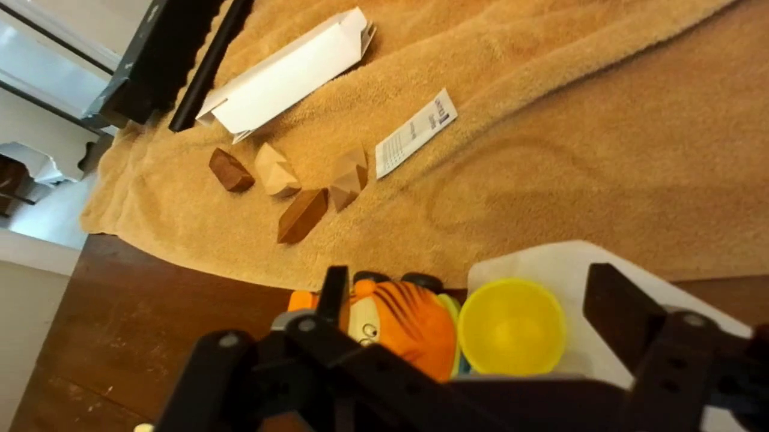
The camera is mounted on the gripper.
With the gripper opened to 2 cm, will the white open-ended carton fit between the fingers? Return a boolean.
False
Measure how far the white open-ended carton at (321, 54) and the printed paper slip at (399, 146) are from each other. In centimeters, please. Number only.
13.9
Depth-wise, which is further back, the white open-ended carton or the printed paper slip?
white open-ended carton
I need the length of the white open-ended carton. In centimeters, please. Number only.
17.4
